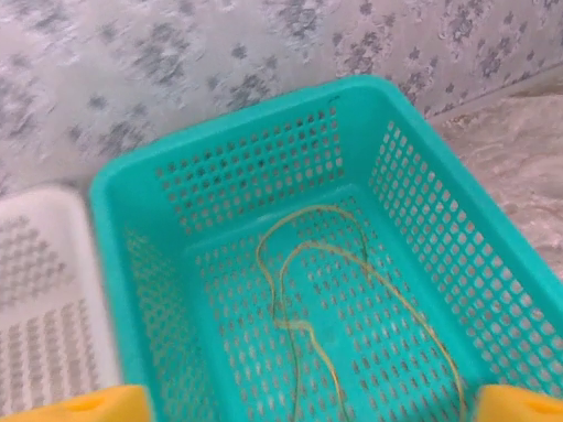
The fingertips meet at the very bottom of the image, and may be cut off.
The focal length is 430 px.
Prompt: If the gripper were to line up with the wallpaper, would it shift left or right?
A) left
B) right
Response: A)

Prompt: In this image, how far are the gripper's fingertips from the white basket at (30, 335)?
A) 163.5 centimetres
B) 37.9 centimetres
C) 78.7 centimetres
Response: B)

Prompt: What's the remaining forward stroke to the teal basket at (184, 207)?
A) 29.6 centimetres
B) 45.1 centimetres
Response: A)

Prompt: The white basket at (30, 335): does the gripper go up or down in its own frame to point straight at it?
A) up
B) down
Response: B)

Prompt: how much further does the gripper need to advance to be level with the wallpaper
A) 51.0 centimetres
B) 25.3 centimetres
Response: B)

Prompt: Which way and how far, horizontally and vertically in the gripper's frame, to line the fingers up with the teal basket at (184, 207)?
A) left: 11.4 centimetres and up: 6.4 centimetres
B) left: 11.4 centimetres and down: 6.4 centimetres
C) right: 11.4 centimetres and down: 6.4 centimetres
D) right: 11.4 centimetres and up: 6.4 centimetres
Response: B)

